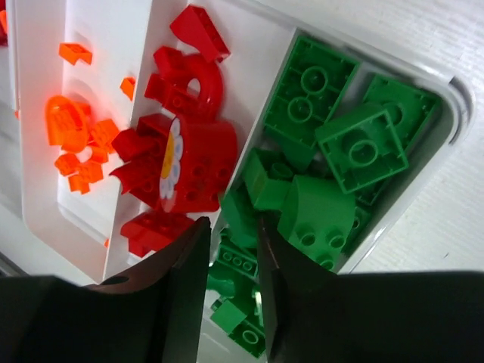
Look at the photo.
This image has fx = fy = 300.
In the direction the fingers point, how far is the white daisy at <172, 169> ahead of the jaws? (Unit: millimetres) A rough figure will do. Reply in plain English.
Counting only the direction the gripper points, the white daisy at <172, 169> is ahead of the jaw tips by 43 millimetres.

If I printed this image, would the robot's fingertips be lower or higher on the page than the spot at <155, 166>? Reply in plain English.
In the image, the robot's fingertips appear lower than the spot at <155, 166>.

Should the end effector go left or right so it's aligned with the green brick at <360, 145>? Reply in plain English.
For alignment with the green brick at <360, 145>, the direction of travel is right.

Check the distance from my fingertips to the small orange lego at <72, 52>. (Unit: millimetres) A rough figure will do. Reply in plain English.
Distance from the fingertips to the small orange lego at <72, 52>: 179 millimetres.

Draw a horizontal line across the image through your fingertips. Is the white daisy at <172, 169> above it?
Yes.

